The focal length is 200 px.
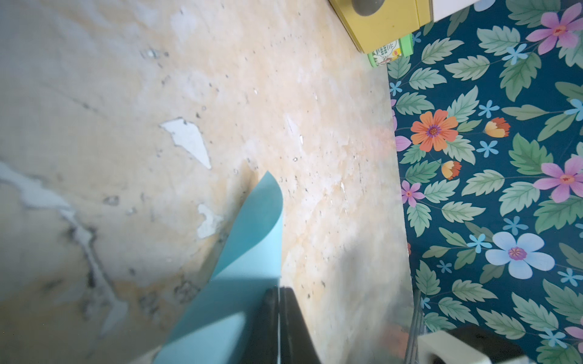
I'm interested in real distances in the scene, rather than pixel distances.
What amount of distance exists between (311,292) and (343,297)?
5.9 cm

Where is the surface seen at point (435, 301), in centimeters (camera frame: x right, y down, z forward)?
(39.2, 28.3, 51.6)

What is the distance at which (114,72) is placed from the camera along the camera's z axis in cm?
7.1

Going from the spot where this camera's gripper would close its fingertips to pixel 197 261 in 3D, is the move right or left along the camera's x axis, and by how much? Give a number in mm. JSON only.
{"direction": "left", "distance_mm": 37}

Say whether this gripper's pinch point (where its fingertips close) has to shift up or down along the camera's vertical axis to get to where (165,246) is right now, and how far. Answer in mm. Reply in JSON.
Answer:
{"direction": "up", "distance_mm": 27}

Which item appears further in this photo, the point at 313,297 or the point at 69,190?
the point at 313,297

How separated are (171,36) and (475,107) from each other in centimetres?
61.0

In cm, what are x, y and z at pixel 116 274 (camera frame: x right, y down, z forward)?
(-5.5, 2.9, 6.8)

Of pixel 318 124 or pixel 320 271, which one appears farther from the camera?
pixel 318 124

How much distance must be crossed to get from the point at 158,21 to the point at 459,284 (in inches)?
27.07

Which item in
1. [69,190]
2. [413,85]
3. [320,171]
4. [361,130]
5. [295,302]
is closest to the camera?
[69,190]

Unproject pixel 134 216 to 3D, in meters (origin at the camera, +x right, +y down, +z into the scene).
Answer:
(-0.053, 0.011, 0.073)

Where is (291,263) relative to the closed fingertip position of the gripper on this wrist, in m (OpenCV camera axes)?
(0.006, 0.001, 0.043)

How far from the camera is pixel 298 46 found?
17.5 cm

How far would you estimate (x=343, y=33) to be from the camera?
0.889 feet

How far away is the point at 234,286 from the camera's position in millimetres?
84

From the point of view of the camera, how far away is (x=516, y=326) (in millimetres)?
431

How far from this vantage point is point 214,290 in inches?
3.19

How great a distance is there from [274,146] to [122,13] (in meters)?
0.089

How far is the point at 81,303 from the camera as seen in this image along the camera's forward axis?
0.061m

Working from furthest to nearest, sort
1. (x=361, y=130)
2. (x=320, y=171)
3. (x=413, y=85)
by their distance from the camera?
(x=413, y=85) → (x=361, y=130) → (x=320, y=171)

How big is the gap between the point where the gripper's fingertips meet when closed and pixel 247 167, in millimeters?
65

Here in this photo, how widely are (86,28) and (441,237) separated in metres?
0.655

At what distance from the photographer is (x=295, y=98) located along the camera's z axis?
164 millimetres

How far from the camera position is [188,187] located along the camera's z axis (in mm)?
88

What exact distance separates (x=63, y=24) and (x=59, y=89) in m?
0.020

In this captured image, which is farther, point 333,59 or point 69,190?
point 333,59
